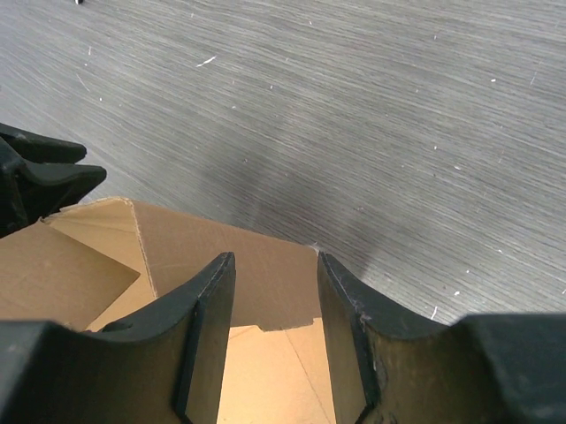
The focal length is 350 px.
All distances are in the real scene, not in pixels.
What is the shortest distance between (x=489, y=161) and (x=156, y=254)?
228 millimetres

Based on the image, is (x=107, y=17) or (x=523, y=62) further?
(x=107, y=17)

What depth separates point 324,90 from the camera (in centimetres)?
29.4

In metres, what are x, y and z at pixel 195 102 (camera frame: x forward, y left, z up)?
(0.354, 0.085, 0.117)

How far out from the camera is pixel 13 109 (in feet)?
1.639

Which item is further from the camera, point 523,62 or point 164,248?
point 523,62

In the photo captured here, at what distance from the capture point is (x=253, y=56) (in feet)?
1.065

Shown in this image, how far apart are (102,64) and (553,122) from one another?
454mm

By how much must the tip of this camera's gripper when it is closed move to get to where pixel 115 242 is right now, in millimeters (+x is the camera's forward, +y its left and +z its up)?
(38, 86, 3)

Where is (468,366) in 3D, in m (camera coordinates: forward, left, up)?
(0.036, -0.020, -0.016)

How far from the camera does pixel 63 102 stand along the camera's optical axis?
1.475 feet

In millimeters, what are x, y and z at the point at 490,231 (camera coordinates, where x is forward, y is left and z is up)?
(240, -148, -11)

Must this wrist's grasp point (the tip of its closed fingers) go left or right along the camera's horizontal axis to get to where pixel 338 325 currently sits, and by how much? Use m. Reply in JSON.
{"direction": "right", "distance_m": 0.018}

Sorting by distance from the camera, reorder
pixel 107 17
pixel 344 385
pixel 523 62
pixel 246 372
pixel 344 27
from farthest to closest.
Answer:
pixel 107 17, pixel 246 372, pixel 344 27, pixel 523 62, pixel 344 385

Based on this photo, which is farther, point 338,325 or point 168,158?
point 168,158

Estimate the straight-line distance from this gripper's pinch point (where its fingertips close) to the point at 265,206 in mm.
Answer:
171

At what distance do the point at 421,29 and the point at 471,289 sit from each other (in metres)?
0.196

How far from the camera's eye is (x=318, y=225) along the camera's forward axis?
0.296 metres

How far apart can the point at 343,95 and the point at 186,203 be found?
0.613 feet

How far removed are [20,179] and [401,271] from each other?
10.06 inches

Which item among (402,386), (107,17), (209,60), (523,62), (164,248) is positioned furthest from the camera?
(107,17)

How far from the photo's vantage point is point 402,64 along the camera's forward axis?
26.6 centimetres

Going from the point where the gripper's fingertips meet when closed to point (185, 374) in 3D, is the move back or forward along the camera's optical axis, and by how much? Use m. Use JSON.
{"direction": "back", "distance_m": 0.076}

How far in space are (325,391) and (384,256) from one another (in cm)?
12.5

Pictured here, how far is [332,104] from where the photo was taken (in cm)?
29.1

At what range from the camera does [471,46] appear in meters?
0.246

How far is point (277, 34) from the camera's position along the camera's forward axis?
31.3 cm
